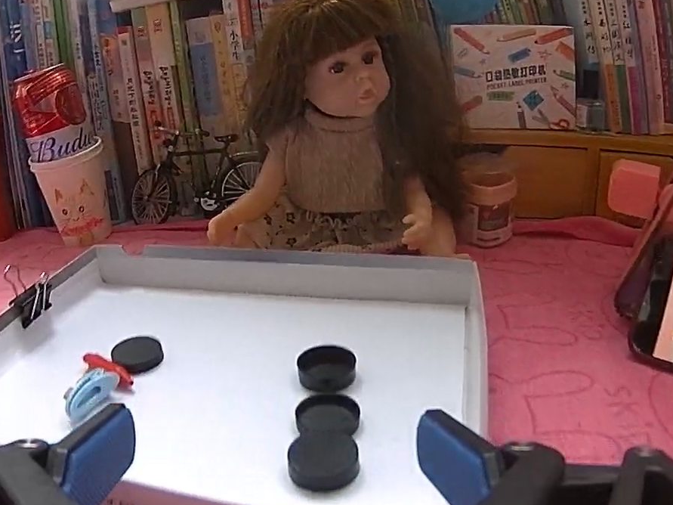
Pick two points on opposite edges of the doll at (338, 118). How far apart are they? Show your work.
Real span: about 17.7 cm
Edges: (247, 114), (459, 125)
Span in the image = sqrt((459 - 247)^2 + (125 - 114)^2) = 212 px
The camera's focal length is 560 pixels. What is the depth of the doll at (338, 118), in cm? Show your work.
Distance = focal length * real span / span in the image = 560 * 17.7 / 212 = 46.8 cm
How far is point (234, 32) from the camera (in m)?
0.533
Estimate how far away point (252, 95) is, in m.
0.436
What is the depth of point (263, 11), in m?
0.514
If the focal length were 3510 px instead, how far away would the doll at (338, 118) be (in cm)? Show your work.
Distance = focal length * real span / span in the image = 3510 * 17.7 / 212 = 293.1 cm
